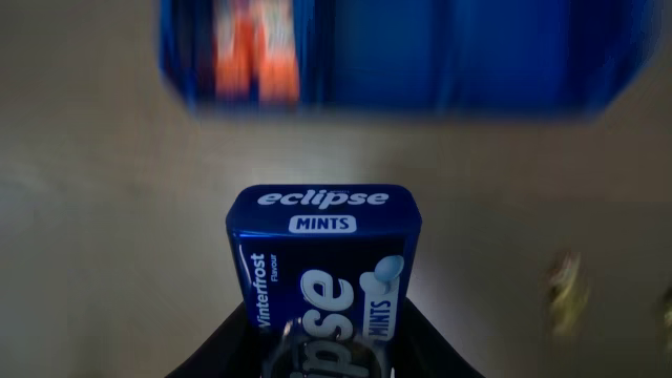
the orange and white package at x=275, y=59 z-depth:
264 mm
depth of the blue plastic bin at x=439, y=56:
274 mm
